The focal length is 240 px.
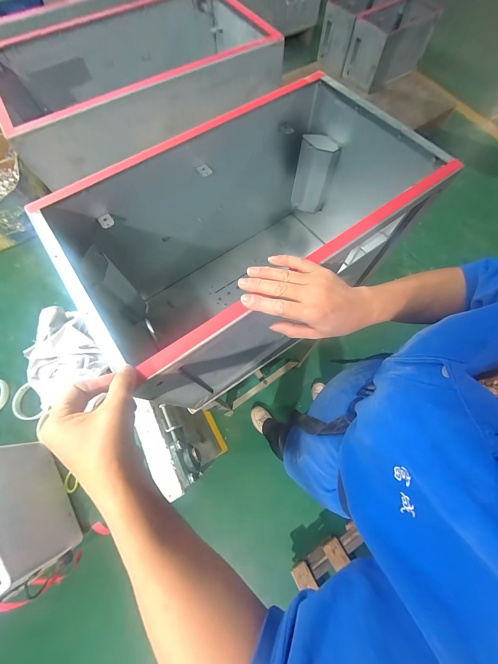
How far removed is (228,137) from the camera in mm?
404

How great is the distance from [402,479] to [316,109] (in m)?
0.606

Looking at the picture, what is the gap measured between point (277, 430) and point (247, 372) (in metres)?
0.705

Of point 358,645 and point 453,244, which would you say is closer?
point 358,645

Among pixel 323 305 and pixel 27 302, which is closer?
pixel 323 305

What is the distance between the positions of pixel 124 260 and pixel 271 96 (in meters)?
0.395

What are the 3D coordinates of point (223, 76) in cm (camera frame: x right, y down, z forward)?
(-4.9, -49.4, 46.3)

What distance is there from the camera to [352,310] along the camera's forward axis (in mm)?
264

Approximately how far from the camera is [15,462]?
429mm

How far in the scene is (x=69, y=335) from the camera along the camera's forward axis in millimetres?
512

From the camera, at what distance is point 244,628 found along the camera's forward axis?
17.5 centimetres

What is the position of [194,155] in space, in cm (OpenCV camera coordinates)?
(-9.1, -29.6, 40.3)

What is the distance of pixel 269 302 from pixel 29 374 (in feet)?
1.849

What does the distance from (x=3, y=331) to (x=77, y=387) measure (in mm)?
621

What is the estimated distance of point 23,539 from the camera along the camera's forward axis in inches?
14.59

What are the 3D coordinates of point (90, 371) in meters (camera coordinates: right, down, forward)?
(-0.323, 0.080, 0.488)

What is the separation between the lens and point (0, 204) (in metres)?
0.600

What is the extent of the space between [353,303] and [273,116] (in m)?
0.398

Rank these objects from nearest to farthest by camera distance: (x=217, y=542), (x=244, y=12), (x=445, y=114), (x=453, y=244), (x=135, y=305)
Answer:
1. (x=135, y=305)
2. (x=244, y=12)
3. (x=217, y=542)
4. (x=453, y=244)
5. (x=445, y=114)

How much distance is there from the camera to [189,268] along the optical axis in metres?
0.613

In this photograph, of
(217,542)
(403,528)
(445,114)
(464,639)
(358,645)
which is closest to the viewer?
(464,639)

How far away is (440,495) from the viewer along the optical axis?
15.8 cm

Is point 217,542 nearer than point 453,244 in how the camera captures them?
Yes
